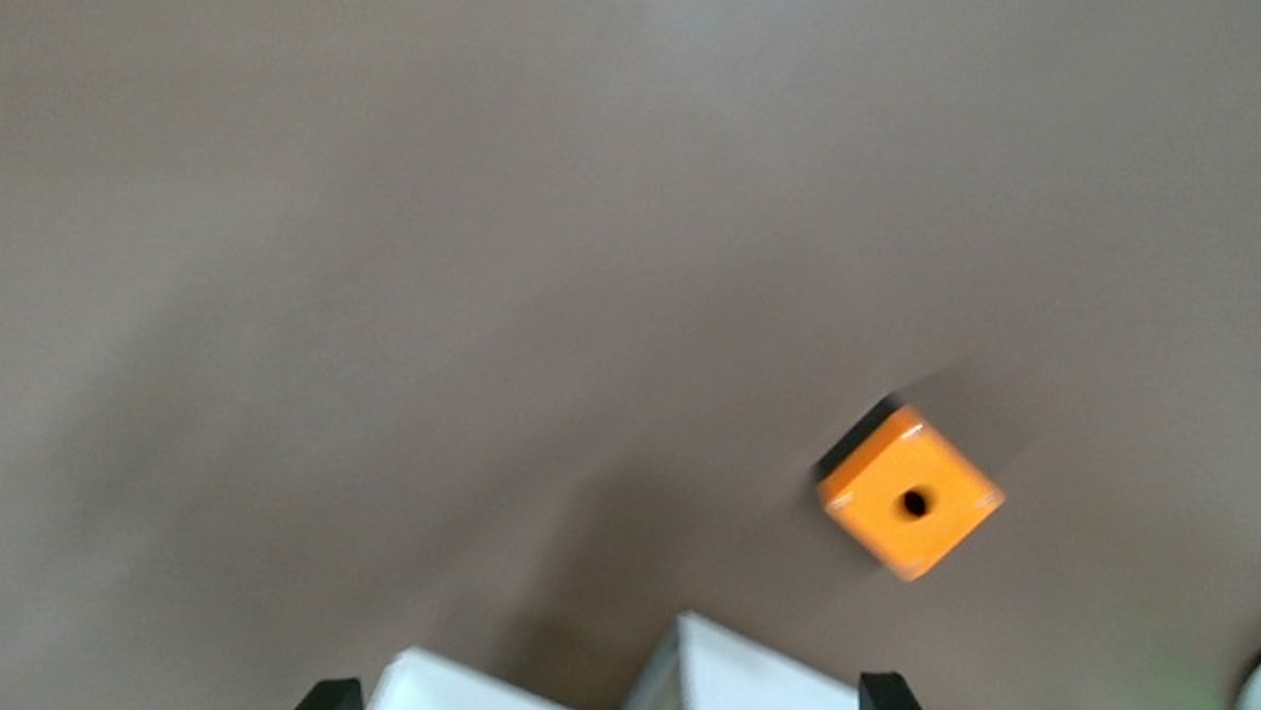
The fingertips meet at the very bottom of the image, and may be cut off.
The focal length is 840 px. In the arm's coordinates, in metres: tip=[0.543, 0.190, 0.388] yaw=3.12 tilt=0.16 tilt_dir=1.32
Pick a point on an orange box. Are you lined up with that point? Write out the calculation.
Orange box: pixel (895, 485)
Where the gripper would land: (666, 311)
Error right in the picture ~ 0.139 m
Error up in the picture ~ -0.095 m
Picture right, in the arm's axes = (cos(yaw), sin(yaw)) = (cos(3.12), sin(3.12)) = (-1.000, 0.022)
Picture up, in the arm's axes = (-sin(yaw), cos(yaw)) = (-0.022, -1.000)
Move = error right * picture right + error up * picture up = 0.139 * (-1.000, 0.022) + (-0.095) * (-0.022, -1.000) = (-0.137, 0.098) m
New position = tip + move = (0.543, 0.190) + (-0.137, 0.098) = (0.406, 0.288) m
Distance to move = sqrt((-0.137)**2 + 0.098**2) = 0.168 m
Lined up (within 0.02 m)? 0.168 >= 0.02, so no
